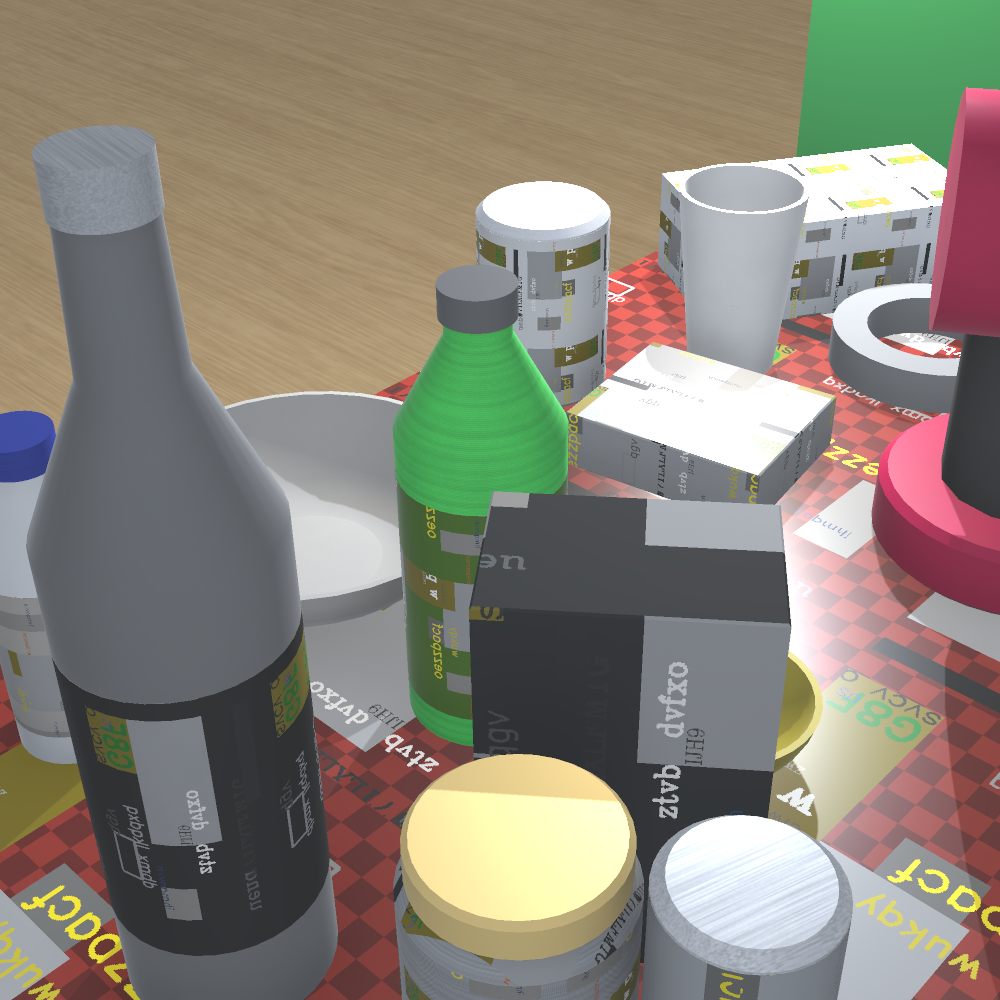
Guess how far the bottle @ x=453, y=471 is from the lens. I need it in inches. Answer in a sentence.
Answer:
The range from the camera to the bottle @ x=453, y=471 is 21.5 in.
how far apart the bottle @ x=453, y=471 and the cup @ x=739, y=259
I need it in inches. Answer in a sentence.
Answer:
The cup @ x=739, y=259 lies at a distance from the bottle @ x=453, y=471 of about 13.2 in.
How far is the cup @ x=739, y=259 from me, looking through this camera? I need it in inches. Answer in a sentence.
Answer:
The range from the camera to the cup @ x=739, y=259 is 32.2 in.
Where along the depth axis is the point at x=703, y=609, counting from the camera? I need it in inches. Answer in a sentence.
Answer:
As far as I can tell, the point at x=703, y=609 is 17.5 in from the camera.
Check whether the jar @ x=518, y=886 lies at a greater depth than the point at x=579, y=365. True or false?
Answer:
false
